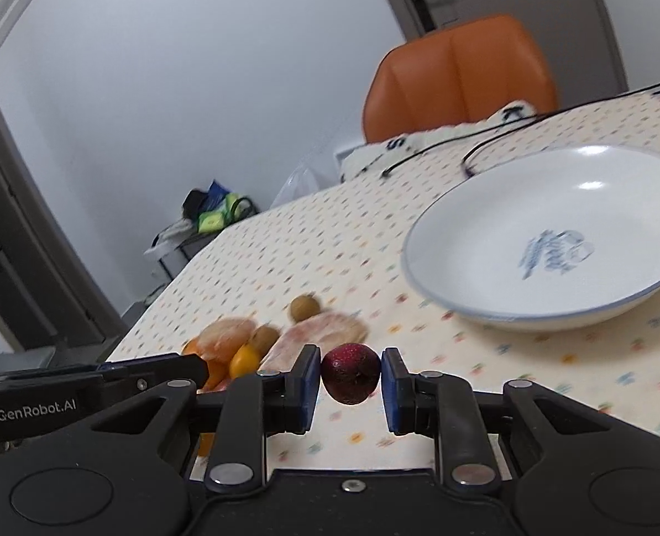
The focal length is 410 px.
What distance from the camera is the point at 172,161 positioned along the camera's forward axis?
2.06 m

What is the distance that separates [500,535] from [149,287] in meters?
2.86

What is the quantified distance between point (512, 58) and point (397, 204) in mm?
518

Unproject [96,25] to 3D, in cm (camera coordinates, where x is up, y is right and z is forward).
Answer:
(130.8, -130.4, 170.8)

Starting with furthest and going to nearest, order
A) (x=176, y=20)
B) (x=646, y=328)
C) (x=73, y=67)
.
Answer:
(x=73, y=67) > (x=176, y=20) > (x=646, y=328)

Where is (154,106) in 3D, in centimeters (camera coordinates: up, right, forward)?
(83.1, -92.7, 190.9)

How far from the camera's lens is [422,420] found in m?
0.09

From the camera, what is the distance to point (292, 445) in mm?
221

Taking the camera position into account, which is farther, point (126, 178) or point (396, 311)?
point (126, 178)

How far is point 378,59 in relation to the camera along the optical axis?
1.55 m

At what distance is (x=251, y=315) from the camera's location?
0.38 meters

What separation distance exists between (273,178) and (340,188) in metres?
1.45

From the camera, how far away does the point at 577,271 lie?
0.725 feet

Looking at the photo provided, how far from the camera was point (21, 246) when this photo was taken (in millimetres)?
2410

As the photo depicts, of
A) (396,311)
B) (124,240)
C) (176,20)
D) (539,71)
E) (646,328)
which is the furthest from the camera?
(124,240)

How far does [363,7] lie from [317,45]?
0.26 m

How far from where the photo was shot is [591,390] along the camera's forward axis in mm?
158

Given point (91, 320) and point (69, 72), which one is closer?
point (69, 72)

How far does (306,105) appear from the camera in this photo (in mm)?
1739

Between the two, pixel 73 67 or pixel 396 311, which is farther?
pixel 73 67

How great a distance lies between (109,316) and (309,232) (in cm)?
259.8

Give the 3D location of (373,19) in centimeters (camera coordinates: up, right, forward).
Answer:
(101.6, 16.5, 146.5)

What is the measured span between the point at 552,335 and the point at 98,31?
2.46 m
